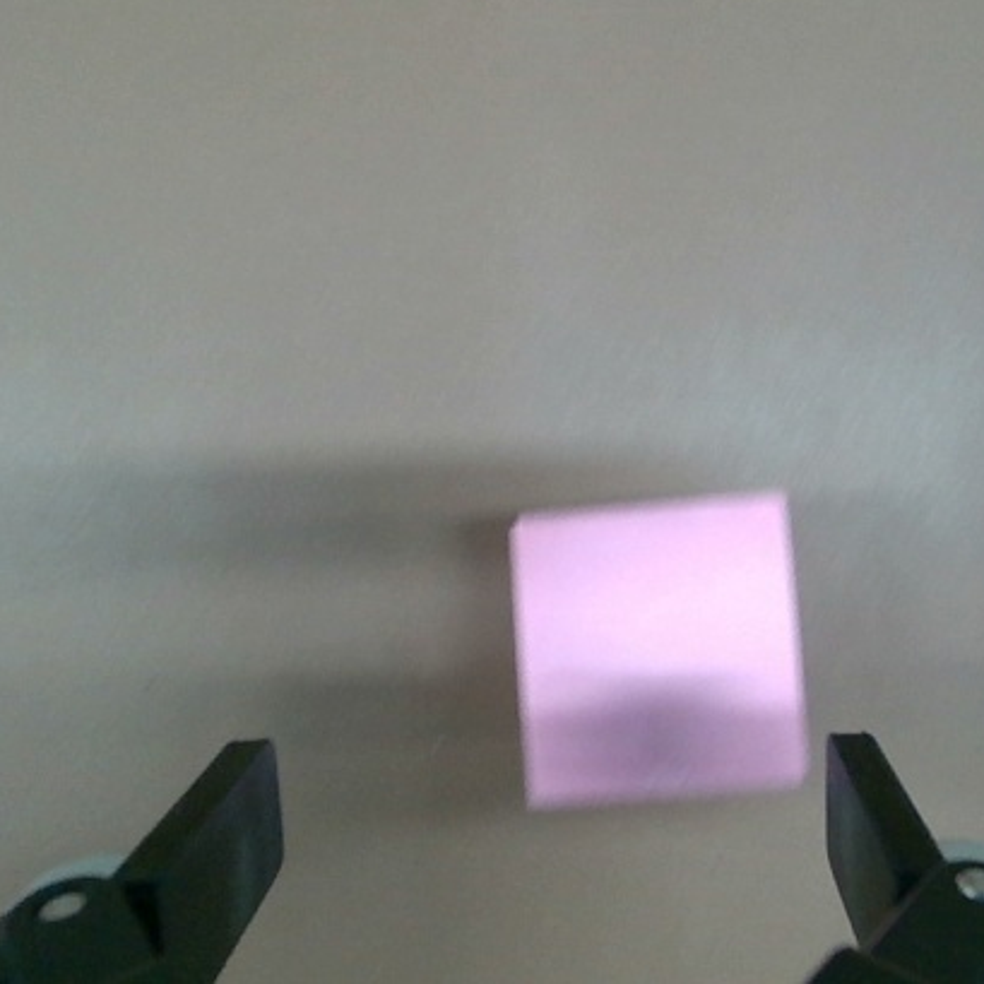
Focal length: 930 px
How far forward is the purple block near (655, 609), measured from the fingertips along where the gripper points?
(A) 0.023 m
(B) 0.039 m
B
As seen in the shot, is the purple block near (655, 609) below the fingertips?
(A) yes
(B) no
B
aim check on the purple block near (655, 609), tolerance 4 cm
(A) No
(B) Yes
B
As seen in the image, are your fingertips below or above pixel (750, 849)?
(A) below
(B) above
B
